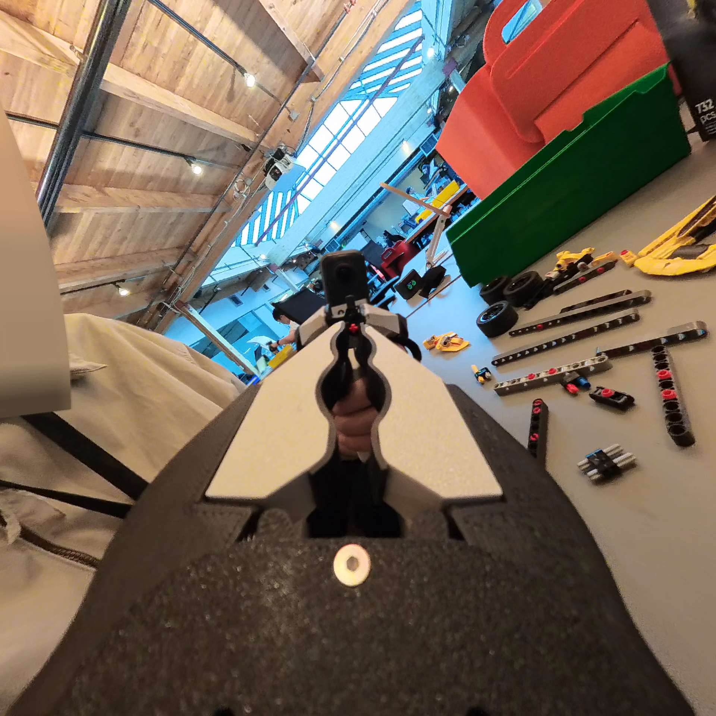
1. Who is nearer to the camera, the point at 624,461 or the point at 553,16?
the point at 624,461
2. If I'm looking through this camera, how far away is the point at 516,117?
about 21 in
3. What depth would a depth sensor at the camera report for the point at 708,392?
about 6 in
